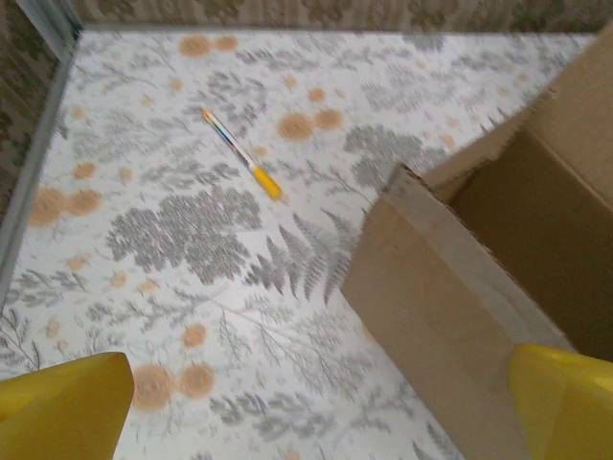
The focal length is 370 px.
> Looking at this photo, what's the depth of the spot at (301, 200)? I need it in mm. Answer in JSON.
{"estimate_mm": 399}
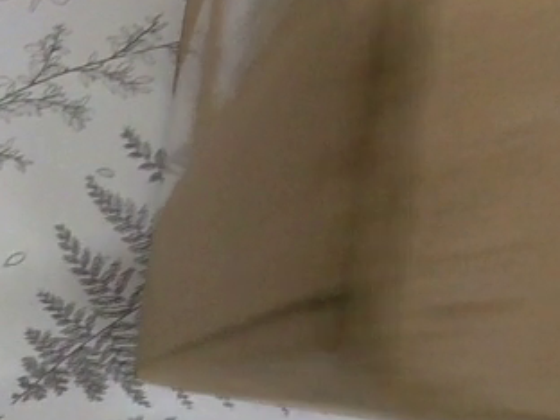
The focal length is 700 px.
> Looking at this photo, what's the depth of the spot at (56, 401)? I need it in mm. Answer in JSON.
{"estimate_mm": 201}
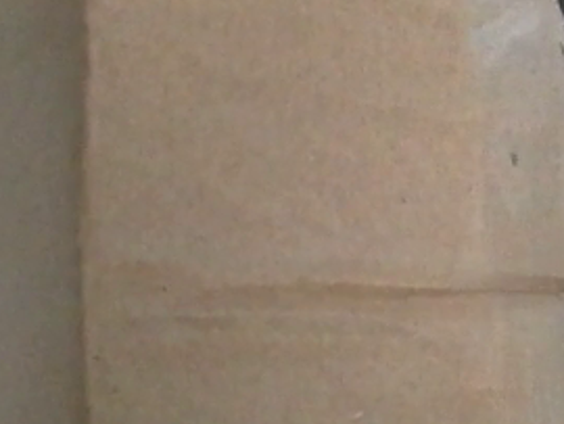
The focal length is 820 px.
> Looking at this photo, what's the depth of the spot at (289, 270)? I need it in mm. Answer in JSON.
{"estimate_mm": 80}
